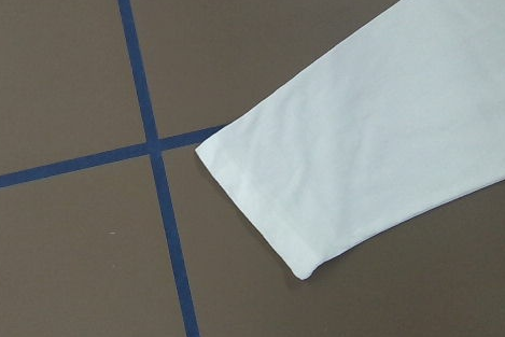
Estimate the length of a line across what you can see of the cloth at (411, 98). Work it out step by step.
Physical size: about 15.4 cm
Edges: (361, 27), (475, 189)
Size in pixels = sqrt((475 - 361)^2 + (189 - 27)^2) = 198 px
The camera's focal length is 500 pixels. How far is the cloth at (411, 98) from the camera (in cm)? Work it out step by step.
Distance from the camera = focal length * physical size / size in pixels = 500 * 15.4 / 198 = 38.9 cm
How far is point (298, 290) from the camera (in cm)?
38.1
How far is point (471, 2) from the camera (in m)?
0.40
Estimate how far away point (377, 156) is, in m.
0.39
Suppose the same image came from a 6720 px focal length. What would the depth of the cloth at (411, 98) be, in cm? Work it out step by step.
Distance from the camera = focal length * physical size / size in pixels = 6720 * 15.4 / 198 = 522.7 cm
